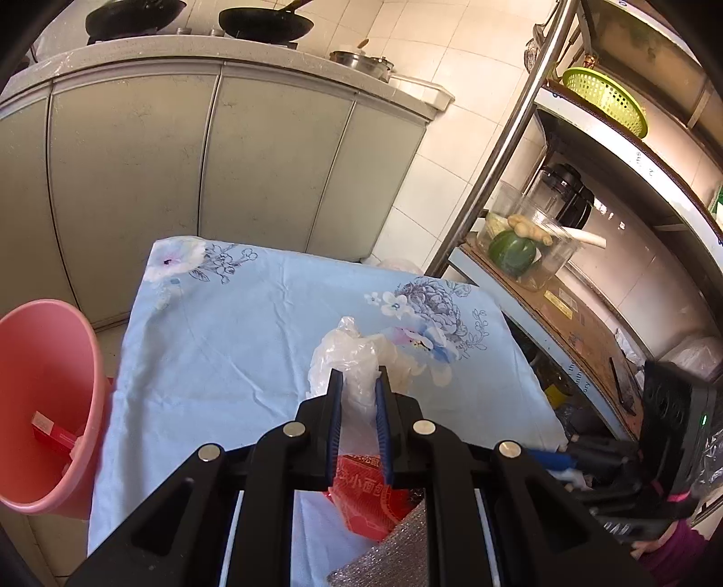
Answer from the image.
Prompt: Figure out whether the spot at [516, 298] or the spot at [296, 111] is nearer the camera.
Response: the spot at [516, 298]

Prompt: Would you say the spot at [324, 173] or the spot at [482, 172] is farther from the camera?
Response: the spot at [324, 173]

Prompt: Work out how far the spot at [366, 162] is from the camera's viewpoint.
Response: 850 mm

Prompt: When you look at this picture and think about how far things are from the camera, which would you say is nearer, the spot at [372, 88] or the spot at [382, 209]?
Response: the spot at [372, 88]

